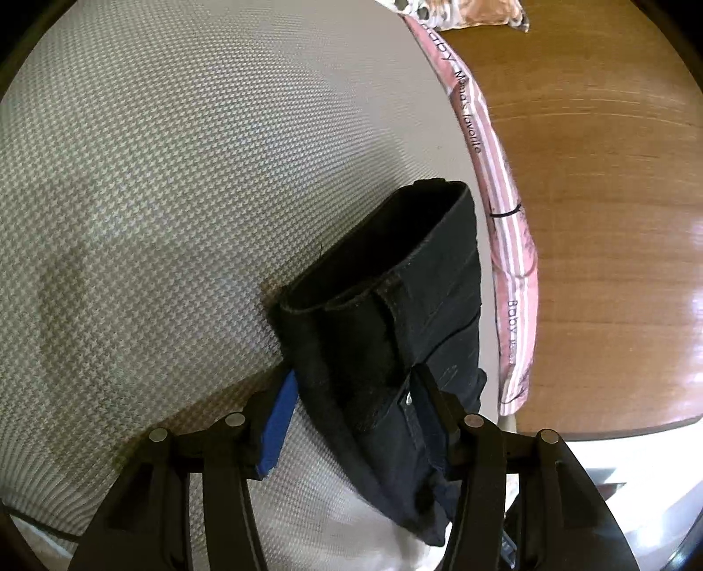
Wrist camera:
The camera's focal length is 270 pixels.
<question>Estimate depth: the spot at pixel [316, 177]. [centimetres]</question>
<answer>12.4</answer>
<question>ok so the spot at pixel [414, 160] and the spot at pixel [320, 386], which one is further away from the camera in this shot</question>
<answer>spot at pixel [414, 160]</answer>
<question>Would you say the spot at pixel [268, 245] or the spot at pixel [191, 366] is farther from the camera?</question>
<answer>spot at pixel [268, 245]</answer>
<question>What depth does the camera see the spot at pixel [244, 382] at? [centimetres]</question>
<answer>9.4</answer>
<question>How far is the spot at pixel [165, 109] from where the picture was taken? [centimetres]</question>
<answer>6.1</answer>
